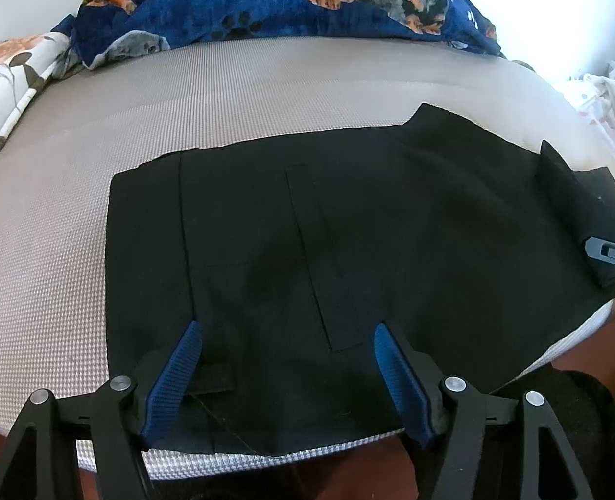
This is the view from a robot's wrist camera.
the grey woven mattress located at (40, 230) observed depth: 176 millimetres.
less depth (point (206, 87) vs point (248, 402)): Point (248, 402).
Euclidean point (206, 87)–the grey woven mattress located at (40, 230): 231 millimetres.
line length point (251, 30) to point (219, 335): 440 millimetres.
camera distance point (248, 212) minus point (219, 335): 27 millimetres.
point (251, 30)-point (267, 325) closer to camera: Point (267, 325).
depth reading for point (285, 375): 132 millimetres.
